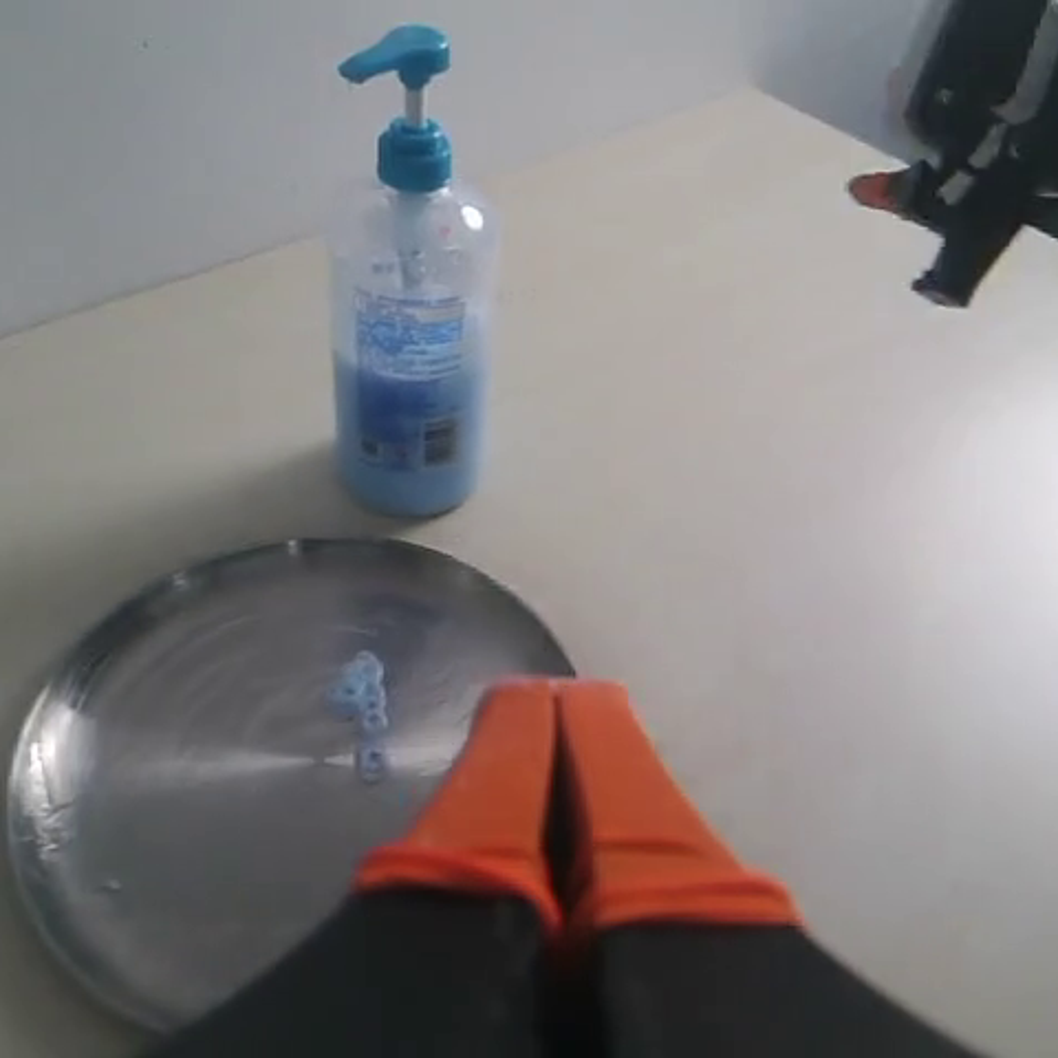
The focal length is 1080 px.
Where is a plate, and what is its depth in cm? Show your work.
Pixel: (197, 810)
Edges: (43, 936), (434, 551)
Apparent size = √((434 − 43)² + (936 − 551)²) = 549 px
Physical size ≈ 24.6 cm
Distance from the camera = focal length × physical size ÷ apparent size = 1080 × 24.6 ÷ 549 = 48.4 cm
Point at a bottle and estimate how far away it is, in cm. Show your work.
Pixel: (413, 247)
Edges: (333, 271), (494, 271)
Apparent size = 494 − 333 = 161 px
Physical size ≈ 7.9 cm
Distance from the camera = focal length × physical size ÷ apparent size = 1080 × 7.9 ÷ 161 = 53.0 cm
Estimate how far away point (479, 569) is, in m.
0.593
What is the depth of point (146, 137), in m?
0.691
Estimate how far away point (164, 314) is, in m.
0.732
